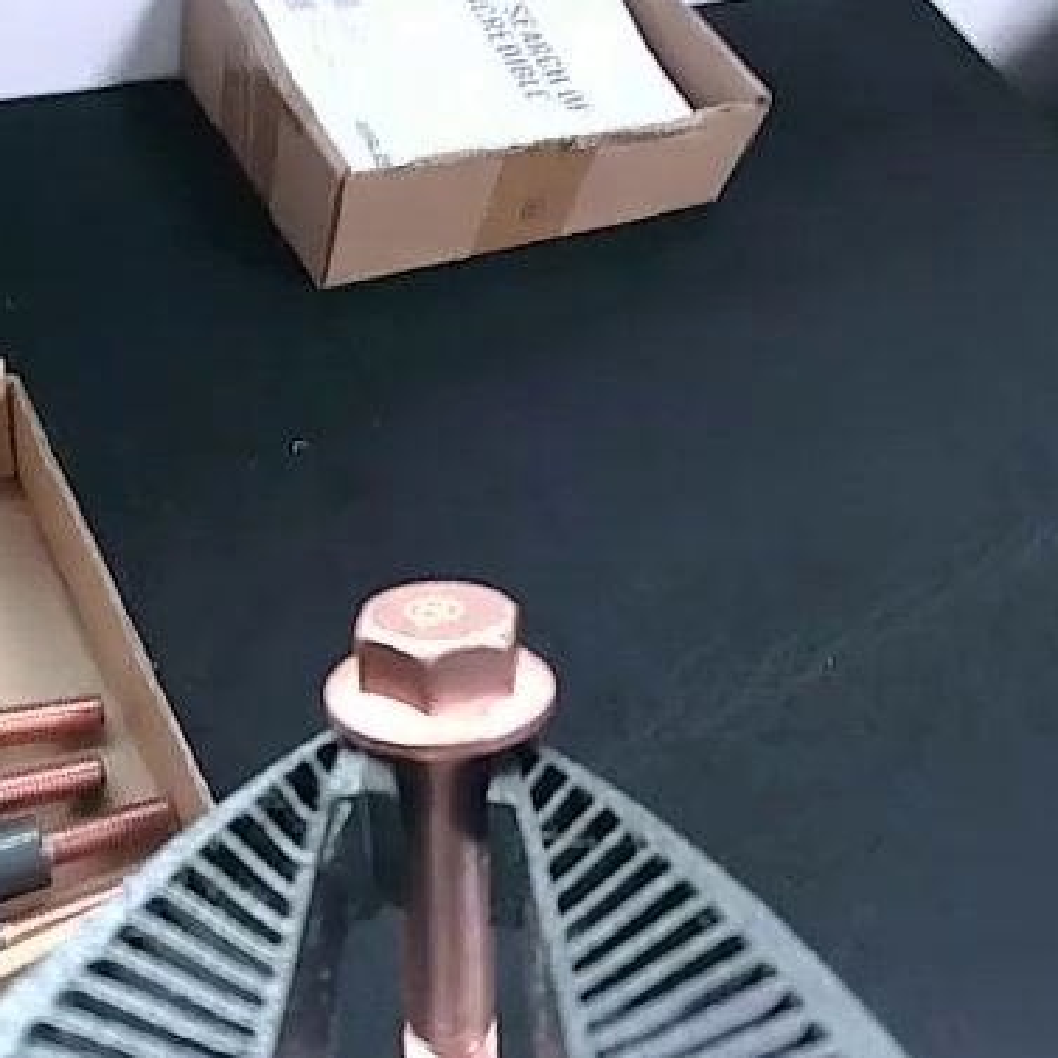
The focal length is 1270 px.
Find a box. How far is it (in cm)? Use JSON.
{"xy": [357, 225], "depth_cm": 38.6}
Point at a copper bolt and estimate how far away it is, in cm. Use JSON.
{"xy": [439, 688], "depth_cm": 11.8}
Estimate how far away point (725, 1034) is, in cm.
9.0
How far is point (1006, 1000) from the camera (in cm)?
36.0
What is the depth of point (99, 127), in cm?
40.0
